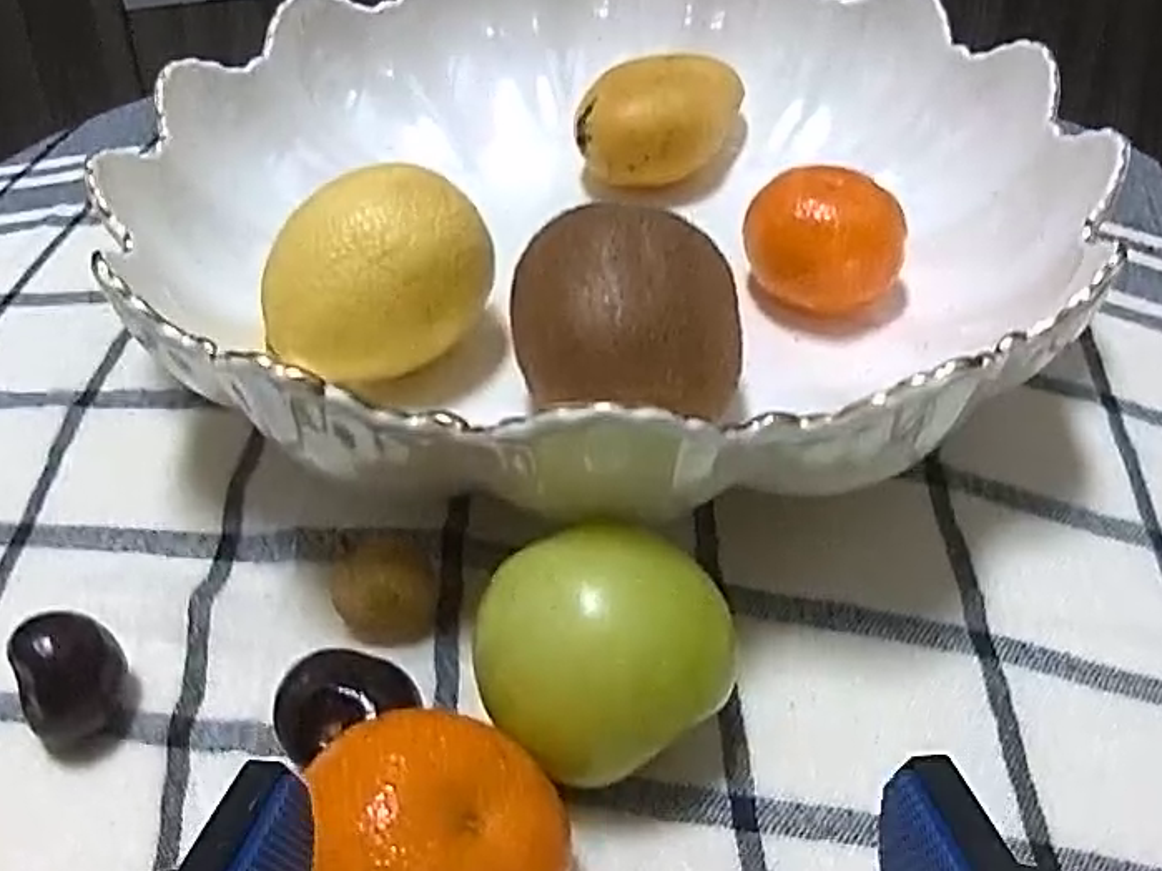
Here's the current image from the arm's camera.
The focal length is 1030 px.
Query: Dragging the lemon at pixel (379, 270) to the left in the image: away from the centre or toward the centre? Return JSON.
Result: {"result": "away from the centre"}
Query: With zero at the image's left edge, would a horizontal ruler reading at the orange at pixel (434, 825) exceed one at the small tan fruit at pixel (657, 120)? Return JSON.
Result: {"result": "no"}
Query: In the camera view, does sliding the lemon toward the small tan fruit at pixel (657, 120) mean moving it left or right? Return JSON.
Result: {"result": "right"}
